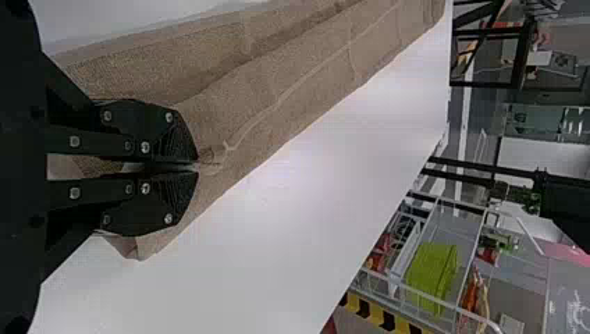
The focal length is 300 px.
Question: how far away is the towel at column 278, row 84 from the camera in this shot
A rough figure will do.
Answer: 35cm

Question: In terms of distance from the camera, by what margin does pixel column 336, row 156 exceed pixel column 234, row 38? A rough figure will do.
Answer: 20cm

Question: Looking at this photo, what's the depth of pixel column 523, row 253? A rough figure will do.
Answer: 197cm

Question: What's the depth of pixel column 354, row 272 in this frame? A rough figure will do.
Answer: 65cm

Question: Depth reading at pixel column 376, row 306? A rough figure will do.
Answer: 217cm

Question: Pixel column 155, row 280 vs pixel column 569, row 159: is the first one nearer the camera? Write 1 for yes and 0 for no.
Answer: 1

